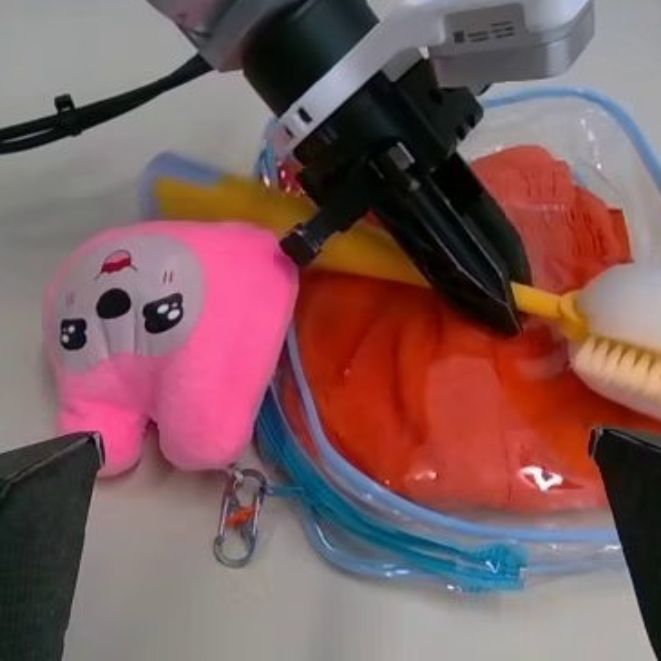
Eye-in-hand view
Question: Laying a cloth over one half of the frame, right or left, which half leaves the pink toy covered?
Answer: left

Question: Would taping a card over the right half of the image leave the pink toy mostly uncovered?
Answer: yes

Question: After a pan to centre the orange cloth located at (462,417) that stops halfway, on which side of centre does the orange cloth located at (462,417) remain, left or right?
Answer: right

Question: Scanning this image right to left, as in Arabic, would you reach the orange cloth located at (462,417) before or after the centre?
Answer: before

